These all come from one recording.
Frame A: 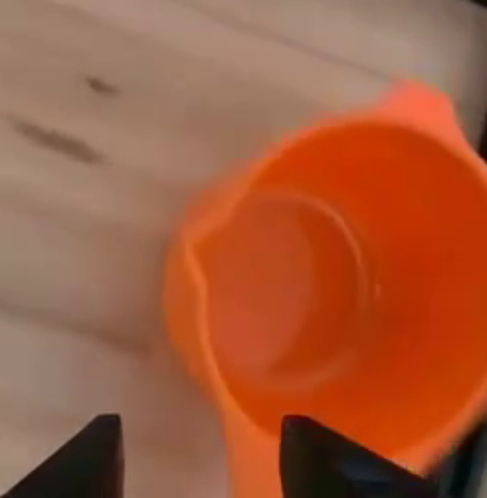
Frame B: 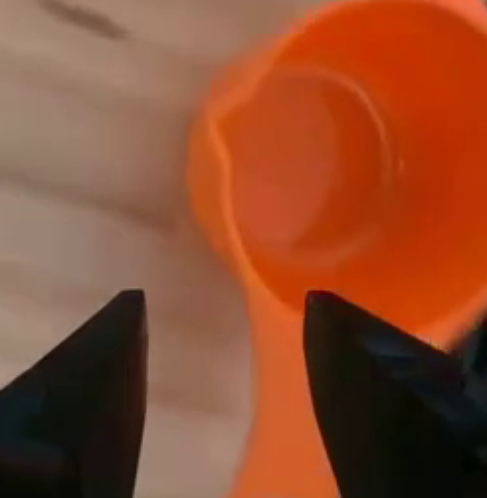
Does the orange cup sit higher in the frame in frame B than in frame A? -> yes
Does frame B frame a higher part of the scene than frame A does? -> no
